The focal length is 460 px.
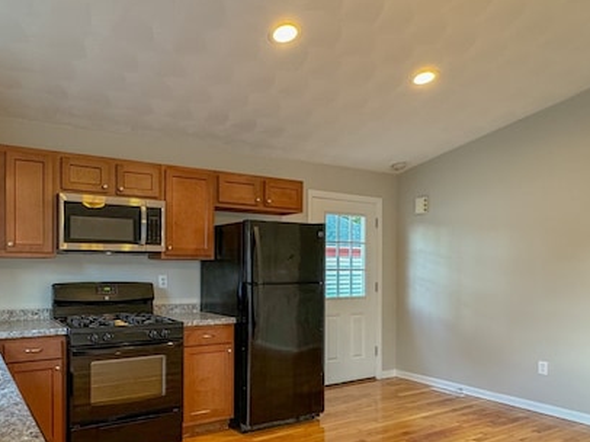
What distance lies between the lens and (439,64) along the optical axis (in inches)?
138

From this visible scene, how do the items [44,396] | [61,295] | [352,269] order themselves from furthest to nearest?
[352,269]
[61,295]
[44,396]

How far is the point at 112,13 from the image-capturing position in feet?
7.88

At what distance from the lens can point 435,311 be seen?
5.12 m

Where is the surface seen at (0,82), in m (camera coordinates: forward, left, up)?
(2.77, 1.84, 0.87)

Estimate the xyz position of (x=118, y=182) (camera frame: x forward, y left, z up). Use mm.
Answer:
(3278, 1291, 278)

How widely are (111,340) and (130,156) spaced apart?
62.4 inches

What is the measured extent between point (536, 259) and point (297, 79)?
2711mm

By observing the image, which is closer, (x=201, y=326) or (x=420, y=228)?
(x=201, y=326)

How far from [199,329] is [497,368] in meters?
2.95

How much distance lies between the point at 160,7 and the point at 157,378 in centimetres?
226

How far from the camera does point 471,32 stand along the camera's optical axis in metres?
3.19

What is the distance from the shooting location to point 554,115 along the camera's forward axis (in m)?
4.42

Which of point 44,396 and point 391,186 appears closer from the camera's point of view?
point 44,396

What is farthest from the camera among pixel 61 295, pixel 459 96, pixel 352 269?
pixel 352 269

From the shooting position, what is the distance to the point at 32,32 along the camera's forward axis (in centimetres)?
240

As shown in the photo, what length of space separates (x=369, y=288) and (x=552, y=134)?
217 cm

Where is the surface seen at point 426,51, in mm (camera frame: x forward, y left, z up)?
(3303, -828, 1080)

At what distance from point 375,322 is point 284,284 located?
6.52 feet

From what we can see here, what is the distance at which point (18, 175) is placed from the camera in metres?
2.90

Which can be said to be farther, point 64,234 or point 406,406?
point 406,406

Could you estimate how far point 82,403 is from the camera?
269cm

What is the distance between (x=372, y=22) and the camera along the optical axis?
2890 millimetres
